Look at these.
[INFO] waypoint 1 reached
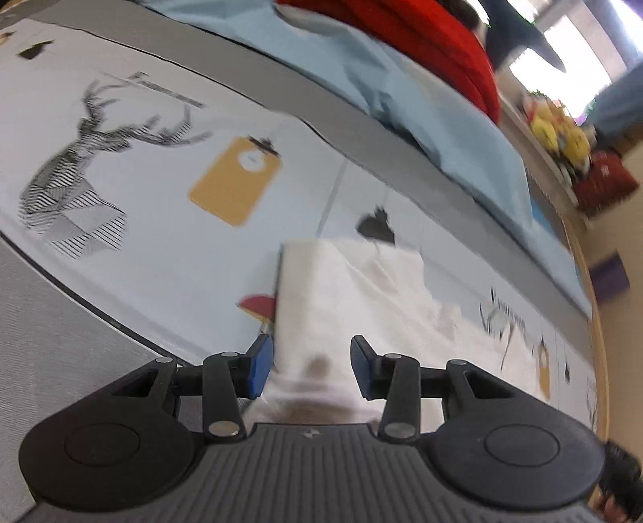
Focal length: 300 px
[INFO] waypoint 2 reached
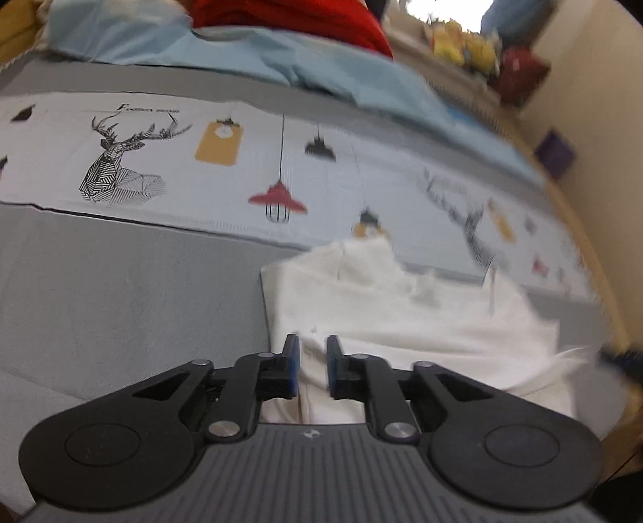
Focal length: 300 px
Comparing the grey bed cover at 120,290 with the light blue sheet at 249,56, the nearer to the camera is the grey bed cover.
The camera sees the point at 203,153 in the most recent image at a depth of 40 cm.
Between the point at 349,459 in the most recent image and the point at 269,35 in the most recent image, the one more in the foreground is the point at 349,459 in the most recent image.
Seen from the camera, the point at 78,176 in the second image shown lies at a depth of 30 cm.
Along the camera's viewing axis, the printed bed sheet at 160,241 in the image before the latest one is 22 cm out.
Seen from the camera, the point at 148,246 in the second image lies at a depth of 29 cm.
